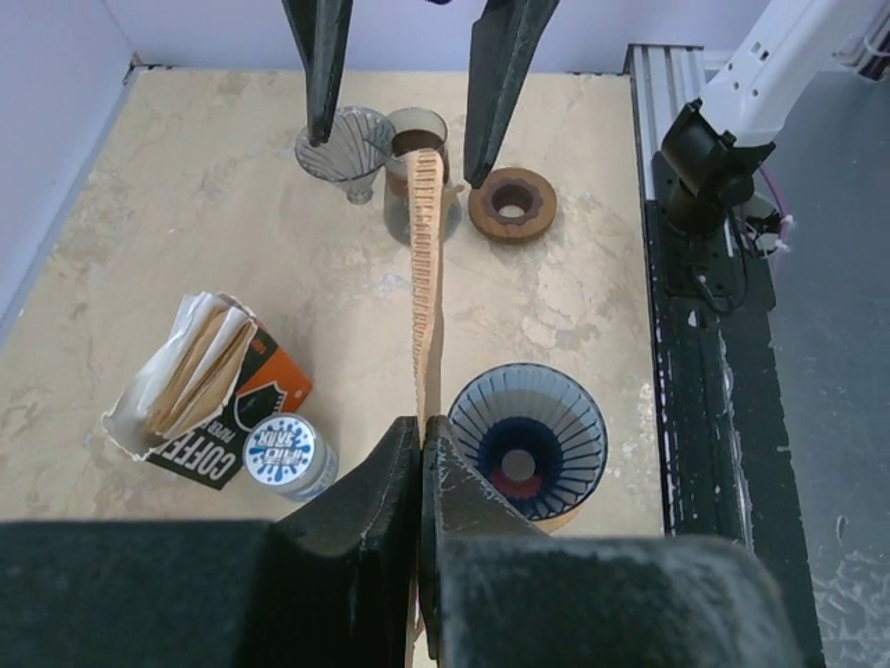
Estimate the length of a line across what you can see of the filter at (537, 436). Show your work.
Real size ~ 9.4 cm
Edge pixels: (478, 377), (591, 490)
Size in pixels = sqrt((591 - 478)**2 + (490 - 377)**2) = 160 px
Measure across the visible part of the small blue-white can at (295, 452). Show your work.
Real size ~ 6.0 cm
Edge pixels: (263, 485), (316, 432)
Size in pixels = sqrt((316 - 263)**2 + (485 - 432)**2) = 75 px
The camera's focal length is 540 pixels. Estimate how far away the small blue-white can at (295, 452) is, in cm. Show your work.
Distance = focal length * real size / size in pixels = 540 * 6.0 / 75 = 43.2 cm
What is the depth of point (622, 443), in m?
0.511
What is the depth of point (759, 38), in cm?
41.8
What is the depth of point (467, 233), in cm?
62.7
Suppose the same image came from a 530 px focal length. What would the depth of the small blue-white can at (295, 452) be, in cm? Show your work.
Distance = focal length * real size / size in pixels = 530 * 6.0 / 75 = 42.4 cm
